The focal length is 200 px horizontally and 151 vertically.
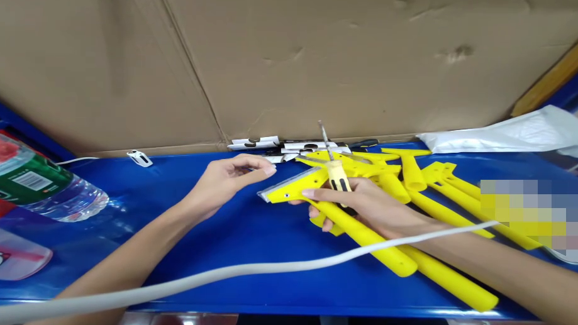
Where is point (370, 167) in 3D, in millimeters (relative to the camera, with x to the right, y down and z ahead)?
(154, 14, 400)

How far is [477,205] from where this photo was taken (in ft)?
1.18

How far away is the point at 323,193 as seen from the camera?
0.26 metres

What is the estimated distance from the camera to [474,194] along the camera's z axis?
361 millimetres

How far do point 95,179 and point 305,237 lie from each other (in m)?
0.62

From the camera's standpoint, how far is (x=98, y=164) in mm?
532

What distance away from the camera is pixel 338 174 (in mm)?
266

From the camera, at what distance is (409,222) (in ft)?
0.78

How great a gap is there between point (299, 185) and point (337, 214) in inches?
2.77

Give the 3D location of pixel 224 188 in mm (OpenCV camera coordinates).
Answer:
(-83, 44, 248)

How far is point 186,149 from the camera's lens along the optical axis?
501mm

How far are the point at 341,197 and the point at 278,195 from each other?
0.276 ft

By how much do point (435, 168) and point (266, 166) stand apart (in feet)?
1.06

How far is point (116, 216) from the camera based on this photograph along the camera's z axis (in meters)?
0.40

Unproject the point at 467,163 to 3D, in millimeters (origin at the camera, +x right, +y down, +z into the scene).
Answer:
(399, 3, 487)

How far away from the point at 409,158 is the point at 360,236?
281 mm

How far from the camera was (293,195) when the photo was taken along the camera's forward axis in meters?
0.28

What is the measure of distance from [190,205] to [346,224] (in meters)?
0.20
